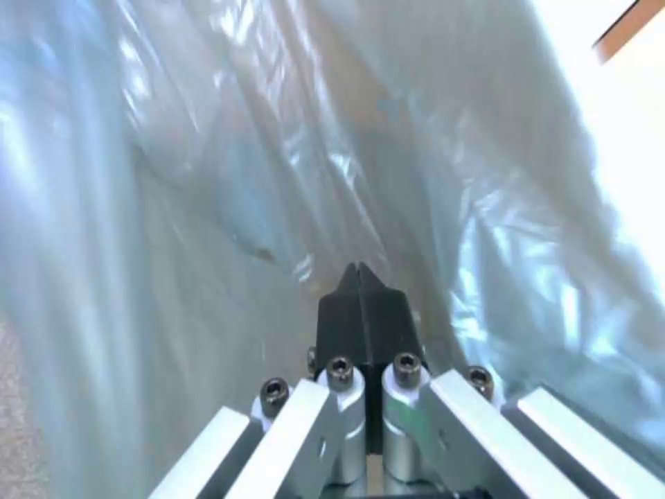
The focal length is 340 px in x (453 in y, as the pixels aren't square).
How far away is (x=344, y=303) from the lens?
116 mm
